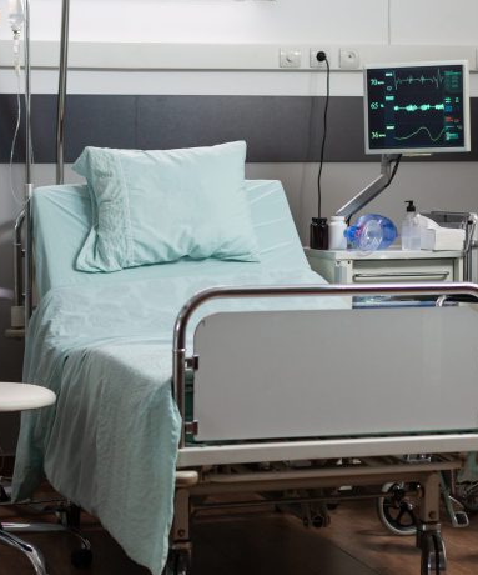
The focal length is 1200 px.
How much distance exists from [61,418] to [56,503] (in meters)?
0.63

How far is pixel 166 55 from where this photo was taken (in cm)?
485

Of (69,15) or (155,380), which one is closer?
(155,380)

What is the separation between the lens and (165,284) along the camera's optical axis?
4.14 meters

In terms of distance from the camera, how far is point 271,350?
9.65 feet

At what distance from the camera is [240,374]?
292cm

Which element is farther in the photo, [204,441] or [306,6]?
[306,6]

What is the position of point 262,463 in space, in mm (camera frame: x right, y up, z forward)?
(62, -462, 3155)

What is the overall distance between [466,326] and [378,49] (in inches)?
90.6

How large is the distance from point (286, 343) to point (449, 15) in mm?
2738

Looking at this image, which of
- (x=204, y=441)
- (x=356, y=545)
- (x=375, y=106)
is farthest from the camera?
(x=375, y=106)

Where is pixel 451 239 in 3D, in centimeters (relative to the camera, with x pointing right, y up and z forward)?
(80, 18, 453)

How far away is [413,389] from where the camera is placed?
308cm

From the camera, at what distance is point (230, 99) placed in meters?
4.98

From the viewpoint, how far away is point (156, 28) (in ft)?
16.0

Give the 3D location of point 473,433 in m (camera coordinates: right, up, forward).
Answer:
(0.61, -0.38, 3.15)

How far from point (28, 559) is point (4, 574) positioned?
0.14m

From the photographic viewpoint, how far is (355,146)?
5138mm

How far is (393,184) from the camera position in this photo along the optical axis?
521 centimetres

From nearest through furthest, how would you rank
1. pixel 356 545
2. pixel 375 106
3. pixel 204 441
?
pixel 204 441 < pixel 356 545 < pixel 375 106

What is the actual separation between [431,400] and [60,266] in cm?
160

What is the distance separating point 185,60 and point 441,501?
203cm

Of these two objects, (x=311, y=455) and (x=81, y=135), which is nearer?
(x=311, y=455)
